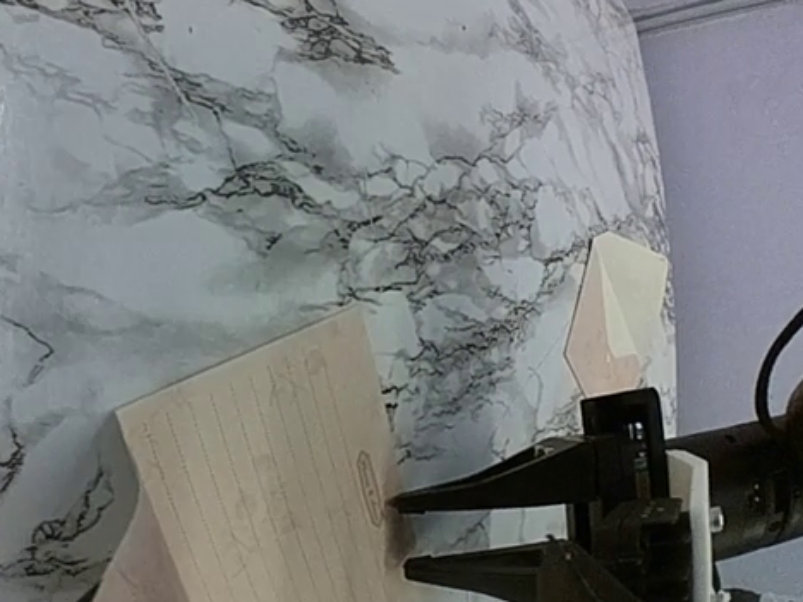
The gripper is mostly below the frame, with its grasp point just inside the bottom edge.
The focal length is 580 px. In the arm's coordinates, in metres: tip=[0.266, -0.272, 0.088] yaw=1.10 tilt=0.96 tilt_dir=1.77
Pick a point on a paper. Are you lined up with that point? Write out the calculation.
Paper: pixel (263, 573)
Where the gripper would land if lowered vertically: (138, 496)
Error right in the image ≈ 0.043 m
Error up in the image ≈ -0.034 m
Image right, in the arm's axes = (cos(yaw), sin(yaw)) = (cos(1.10), sin(1.10)) = (0.454, 0.891)
Image up, in the arm's axes = (-sin(yaw), cos(yaw)) = (-0.891, 0.454)
Move = error right * image right + error up * image up = 0.043 * (0.454, 0.891) + (-0.034) * (-0.891, 0.454) = (0.050, 0.023) m
New position = tip + move = (0.266, -0.272) + (0.050, 0.023) = (0.316, -0.249) m
Length of the move = sqrt(0.050^2 + 0.023^2) = 0.055 m
Lined up (within 0.02 m)? 0.055 >= 0.02, so no
